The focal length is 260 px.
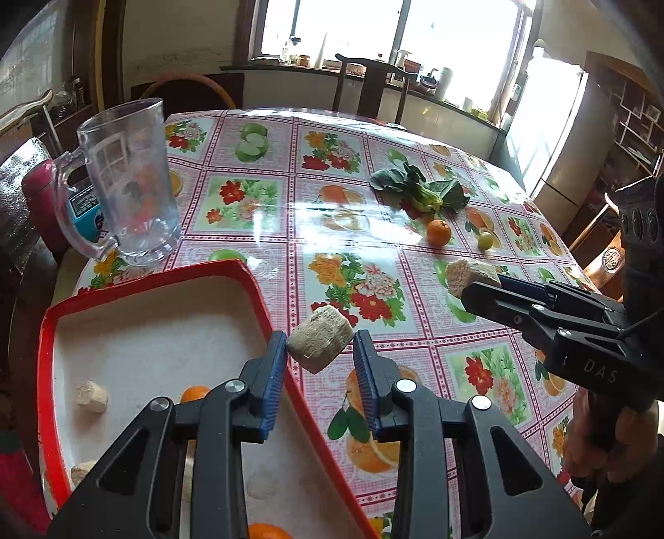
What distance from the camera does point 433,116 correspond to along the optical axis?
1.298m

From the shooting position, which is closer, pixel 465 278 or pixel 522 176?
pixel 465 278

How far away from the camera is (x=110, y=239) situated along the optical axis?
179 millimetres

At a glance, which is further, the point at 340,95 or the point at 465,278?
the point at 340,95

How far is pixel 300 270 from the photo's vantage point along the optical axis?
24.5 centimetres

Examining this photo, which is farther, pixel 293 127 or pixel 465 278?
pixel 293 127

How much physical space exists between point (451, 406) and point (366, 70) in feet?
4.974

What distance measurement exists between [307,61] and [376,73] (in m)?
0.417

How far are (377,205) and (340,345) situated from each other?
10.51 inches

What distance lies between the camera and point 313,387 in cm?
17.4

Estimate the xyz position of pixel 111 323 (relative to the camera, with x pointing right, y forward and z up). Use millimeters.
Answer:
(-178, 163, -44)

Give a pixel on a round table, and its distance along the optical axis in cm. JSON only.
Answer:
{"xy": [266, 232], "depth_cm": 27.2}

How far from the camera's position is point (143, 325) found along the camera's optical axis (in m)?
0.173

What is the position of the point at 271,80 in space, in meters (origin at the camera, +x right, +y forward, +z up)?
(-0.276, 1.155, 1.111)

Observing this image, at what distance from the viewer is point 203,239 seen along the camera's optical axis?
25.3 centimetres

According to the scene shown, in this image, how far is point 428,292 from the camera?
0.254 meters

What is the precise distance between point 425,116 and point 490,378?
1.635m

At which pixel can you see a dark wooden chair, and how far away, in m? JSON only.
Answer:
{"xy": [369, 83], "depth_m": 1.093}

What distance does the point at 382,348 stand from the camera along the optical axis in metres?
0.203
